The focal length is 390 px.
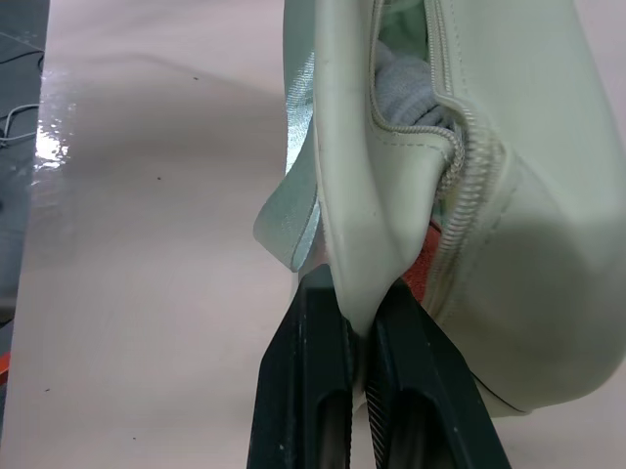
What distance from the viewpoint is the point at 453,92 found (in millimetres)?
88

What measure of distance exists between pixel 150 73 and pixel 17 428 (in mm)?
241

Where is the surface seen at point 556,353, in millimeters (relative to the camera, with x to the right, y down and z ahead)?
(60, 29, 92)

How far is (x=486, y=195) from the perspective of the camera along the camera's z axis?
7.9 centimetres

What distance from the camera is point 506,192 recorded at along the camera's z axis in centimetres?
8.0

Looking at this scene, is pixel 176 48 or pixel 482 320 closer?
pixel 482 320

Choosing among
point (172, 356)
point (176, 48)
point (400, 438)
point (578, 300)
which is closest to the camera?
point (400, 438)

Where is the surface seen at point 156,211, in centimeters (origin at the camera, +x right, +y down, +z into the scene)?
(-9.1, -1.4, 23.3)

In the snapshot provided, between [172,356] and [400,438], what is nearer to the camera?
[400,438]

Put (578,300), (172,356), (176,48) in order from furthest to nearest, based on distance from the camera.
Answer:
(176,48) → (172,356) → (578,300)

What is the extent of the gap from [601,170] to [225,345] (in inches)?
6.70

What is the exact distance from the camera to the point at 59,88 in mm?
280

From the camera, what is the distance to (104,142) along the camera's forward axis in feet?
0.845

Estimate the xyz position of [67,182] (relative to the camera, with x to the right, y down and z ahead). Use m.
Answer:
(-0.151, -0.033, 0.241)

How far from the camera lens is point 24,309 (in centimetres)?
20.0

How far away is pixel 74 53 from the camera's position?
0.299 metres

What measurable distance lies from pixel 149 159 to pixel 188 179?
3.2cm

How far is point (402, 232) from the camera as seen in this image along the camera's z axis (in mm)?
75

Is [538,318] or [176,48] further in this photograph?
[176,48]

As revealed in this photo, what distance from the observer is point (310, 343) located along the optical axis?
6.2 cm

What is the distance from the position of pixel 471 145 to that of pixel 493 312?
40 millimetres

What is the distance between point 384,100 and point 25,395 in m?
0.208

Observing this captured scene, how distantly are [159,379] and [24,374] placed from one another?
0.215 feet
